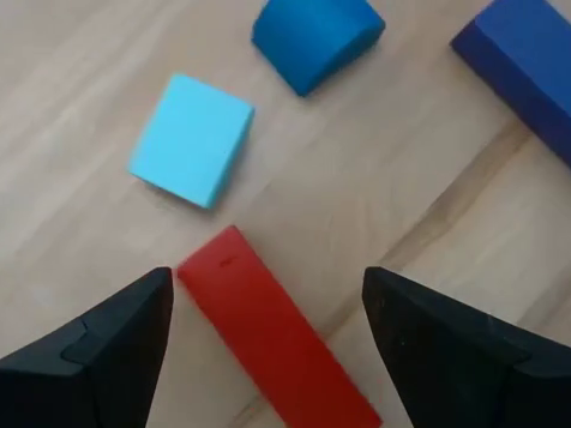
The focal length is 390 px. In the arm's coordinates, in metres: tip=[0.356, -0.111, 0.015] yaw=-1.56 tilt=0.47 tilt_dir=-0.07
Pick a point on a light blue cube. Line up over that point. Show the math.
Light blue cube: at (192, 139)
Going straight down, the gripper lands at: (261, 286)
Gap right in the image ≈ -0.022 m
Gap up in the image ≈ 0.045 m
Image right, in the arm's axes = (cos(yaw), sin(yaw)) = (cos(-1.56), sin(-1.56)) = (0.011, -1.000)
Image up, in the arm's axes = (-sin(yaw), cos(yaw)) = (1.000, 0.011)
Move = gap right * image right + gap up * image up = -0.022 * (0.011, -1.000) + 0.045 * (1.000, 0.011) = (0.045, 0.022) m
Target = tip + move = (0.356, -0.111) + (0.045, 0.022) = (0.401, -0.089) m
Distance to move = sqrt(0.045^2 + 0.022^2) = 0.050 m
Lined up before the move (within 0.02 m)? 0.050 >= 0.02, so no
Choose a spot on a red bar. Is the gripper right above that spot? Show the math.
Red bar: at (274, 336)
Going straight down, the gripper lands at: (261, 286)
Gap right in the image ≈ 0.004 m
Gap up in the image ≈ -0.015 m
Image right, in the arm's axes = (cos(yaw), sin(yaw)) = (cos(-1.56), sin(-1.56)) = (0.011, -1.000)
Image up, in the arm's axes = (-sin(yaw), cos(yaw)) = (1.000, 0.011)
Move = gap right * image right + gap up * image up = 0.004 * (0.011, -1.000) + (-0.015) * (1.000, 0.011) = (-0.015, -0.004) m
Target = tip + move = (0.356, -0.111) + (-0.015, -0.004) = (0.341, -0.115) m
Distance to move = sqrt((-0.015)^2 + (-0.004)^2) = 0.016 m
Lined up (within 0.02 m)? 0.016 < 0.02, so yes
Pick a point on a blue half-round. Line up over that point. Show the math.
Blue half-round: at (316, 40)
Going straight down, the gripper lands at: (261, 286)
Gap right in the image ≈ 0.018 m
Gap up in the image ≈ 0.078 m
Image right, in the arm's axes = (cos(yaw), sin(yaw)) = (cos(-1.56), sin(-1.56)) = (0.011, -1.000)
Image up, in the arm's axes = (-sin(yaw), cos(yaw)) = (1.000, 0.011)
Move = gap right * image right + gap up * image up = 0.018 * (0.011, -1.000) + 0.078 * (1.000, 0.011) = (0.078, -0.017) m
Target = tip + move = (0.356, -0.111) + (0.078, -0.017) = (0.434, -0.128) m
Distance to move = sqrt(0.078^2 + (-0.017)^2) = 0.080 m
Lined up before the move (within 0.02 m)? 0.080 >= 0.02, so no
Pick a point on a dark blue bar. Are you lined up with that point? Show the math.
Dark blue bar: at (544, 84)
Going straight down, the gripper lands at: (261, 286)
Gap right in the image ≈ 0.091 m
Gap up in the image ≈ 0.063 m
Image right, in the arm's axes = (cos(yaw), sin(yaw)) = (cos(-1.56), sin(-1.56)) = (0.011, -1.000)
Image up, in the arm's axes = (-sin(yaw), cos(yaw)) = (1.000, 0.011)
Move = gap right * image right + gap up * image up = 0.091 * (0.011, -1.000) + 0.063 * (1.000, 0.011) = (0.064, -0.090) m
Target = tip + move = (0.356, -0.111) + (0.064, -0.090) = (0.420, -0.201) m
Distance to move = sqrt(0.064^2 + (-0.090)^2) = 0.110 m
Lined up (within 0.02 m)? 0.110 >= 0.02, so no
